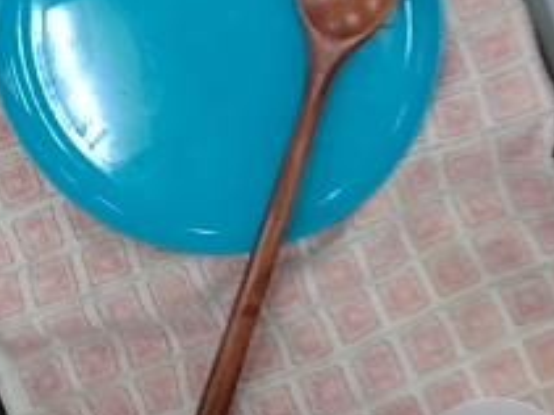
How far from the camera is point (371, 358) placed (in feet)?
1.046

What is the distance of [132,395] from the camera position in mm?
336

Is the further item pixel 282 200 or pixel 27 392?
pixel 27 392

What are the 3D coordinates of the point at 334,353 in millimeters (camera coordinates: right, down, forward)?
(23, 58, 319)

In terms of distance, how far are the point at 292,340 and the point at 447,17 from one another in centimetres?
14.2

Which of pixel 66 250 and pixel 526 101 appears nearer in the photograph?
pixel 526 101

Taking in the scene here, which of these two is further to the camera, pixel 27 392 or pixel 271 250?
pixel 27 392

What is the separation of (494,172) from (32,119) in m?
0.185

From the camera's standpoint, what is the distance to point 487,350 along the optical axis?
0.320 m

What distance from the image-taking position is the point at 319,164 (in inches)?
12.53

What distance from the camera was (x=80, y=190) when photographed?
0.321 m

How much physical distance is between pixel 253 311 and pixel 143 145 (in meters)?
0.079

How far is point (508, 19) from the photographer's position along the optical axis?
308 millimetres

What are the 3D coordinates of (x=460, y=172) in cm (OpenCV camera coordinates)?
(7.3, -1.4, 31.8)

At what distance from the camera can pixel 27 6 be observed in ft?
1.050

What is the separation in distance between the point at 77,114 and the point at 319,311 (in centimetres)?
12.4

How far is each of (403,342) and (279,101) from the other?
10.8 cm

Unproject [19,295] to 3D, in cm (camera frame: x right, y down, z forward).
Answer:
(-10.4, 3.6, 33.2)

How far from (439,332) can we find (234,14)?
150 mm

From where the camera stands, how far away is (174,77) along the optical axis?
32.0cm

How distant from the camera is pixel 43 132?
321 mm
